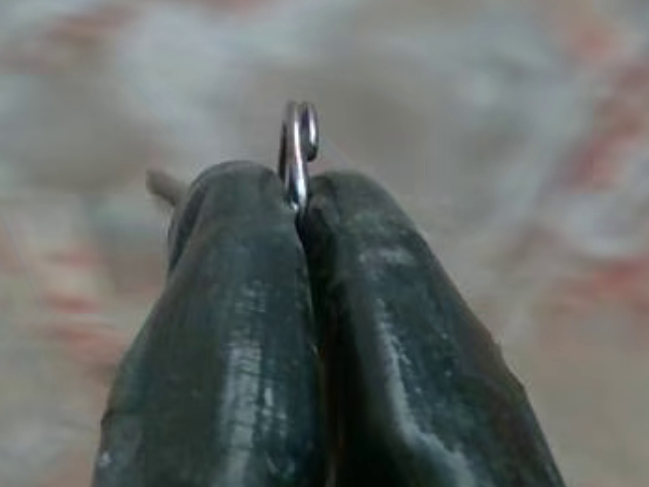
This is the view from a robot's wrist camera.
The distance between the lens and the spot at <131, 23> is 11.1 in.
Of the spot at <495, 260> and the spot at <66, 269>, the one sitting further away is the spot at <495, 260>.
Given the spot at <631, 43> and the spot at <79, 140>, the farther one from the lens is the spot at <631, 43>.
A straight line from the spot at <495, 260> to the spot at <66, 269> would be 9.2 in long.
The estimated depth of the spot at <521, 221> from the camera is 16.7 in.
